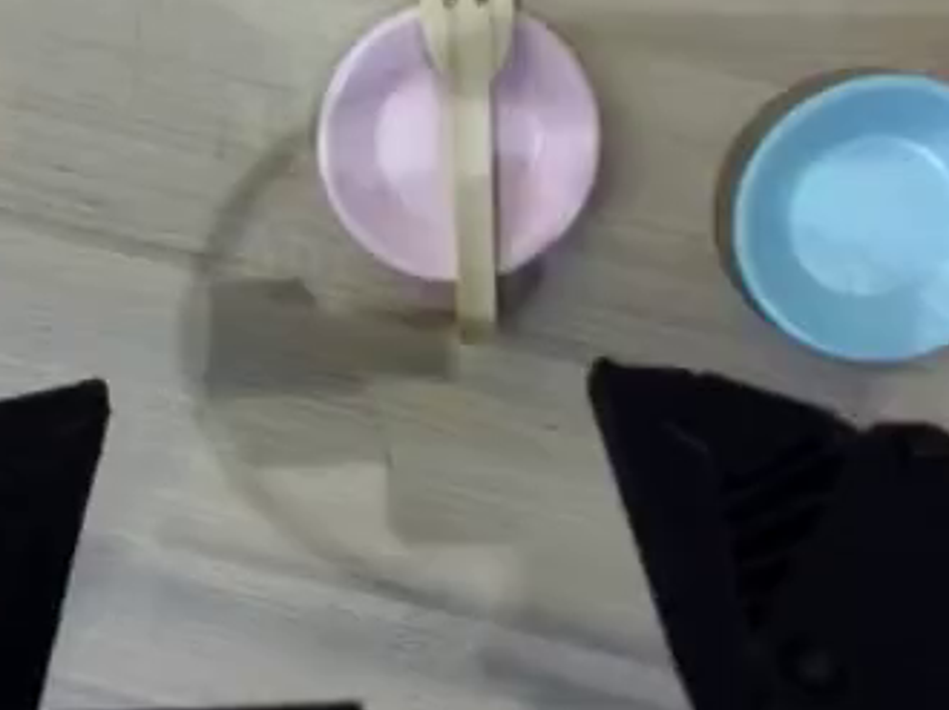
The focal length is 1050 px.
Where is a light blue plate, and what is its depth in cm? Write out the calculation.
Location: (881, 217)
Endpoints: (875, 70), (875, 363)
Size in pixels = 363 - 70 = 293 px
True size ≈ 8.1 cm
Distance = focal length × true size / size in pixels = 1050 × 8.1 / 293 = 29.0 cm
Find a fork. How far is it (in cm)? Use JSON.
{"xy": [470, 119], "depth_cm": 29.8}
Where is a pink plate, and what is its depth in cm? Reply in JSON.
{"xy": [395, 156], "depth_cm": 30.5}
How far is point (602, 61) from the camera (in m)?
0.300
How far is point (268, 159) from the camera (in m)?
0.314
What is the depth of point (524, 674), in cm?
33.3
